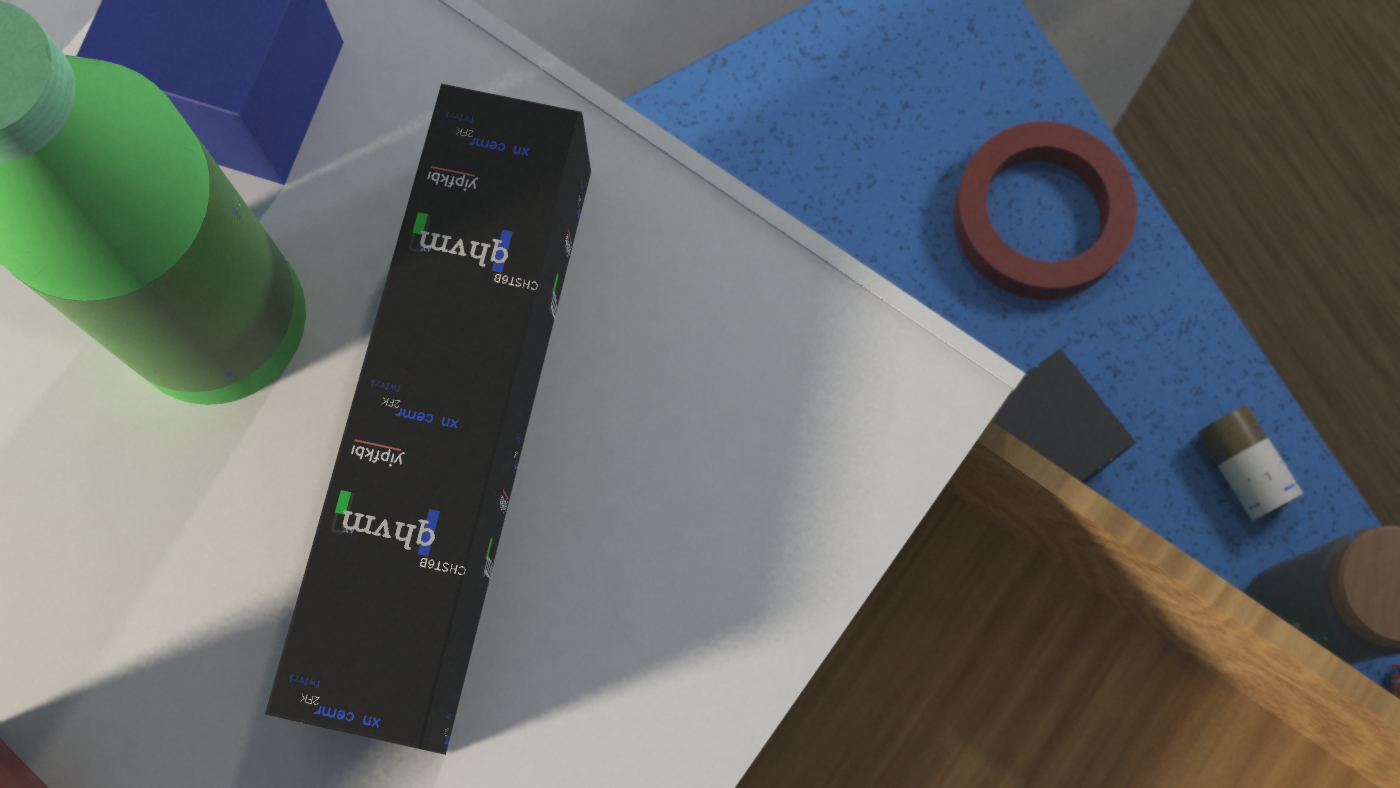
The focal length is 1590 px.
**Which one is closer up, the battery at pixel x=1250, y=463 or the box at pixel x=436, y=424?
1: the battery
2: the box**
2

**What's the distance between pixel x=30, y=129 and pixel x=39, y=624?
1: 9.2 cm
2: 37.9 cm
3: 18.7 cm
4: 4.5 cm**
3

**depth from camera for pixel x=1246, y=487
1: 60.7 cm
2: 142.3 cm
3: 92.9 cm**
3

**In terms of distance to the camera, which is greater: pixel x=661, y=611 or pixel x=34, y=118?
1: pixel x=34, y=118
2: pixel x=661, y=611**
2

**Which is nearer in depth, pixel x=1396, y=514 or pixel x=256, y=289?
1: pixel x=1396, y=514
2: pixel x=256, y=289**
2

